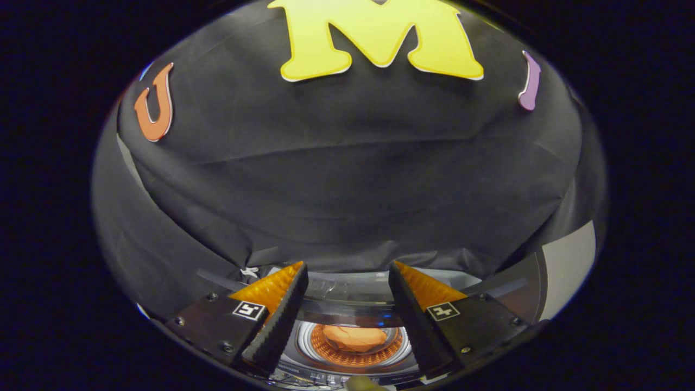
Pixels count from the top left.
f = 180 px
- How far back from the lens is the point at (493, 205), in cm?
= 54.7
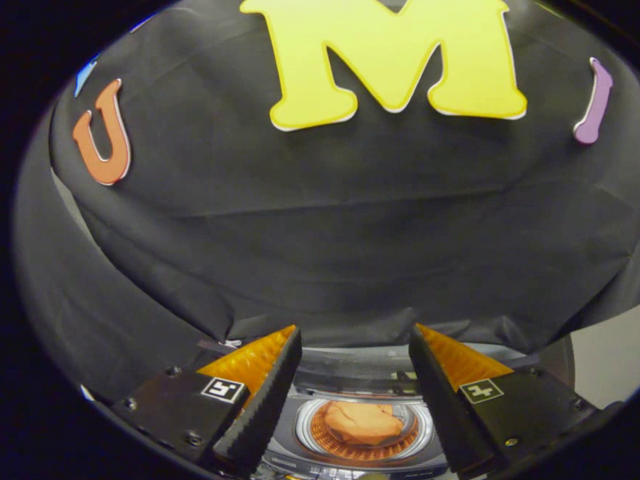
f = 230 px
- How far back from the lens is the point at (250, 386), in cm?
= 8.2
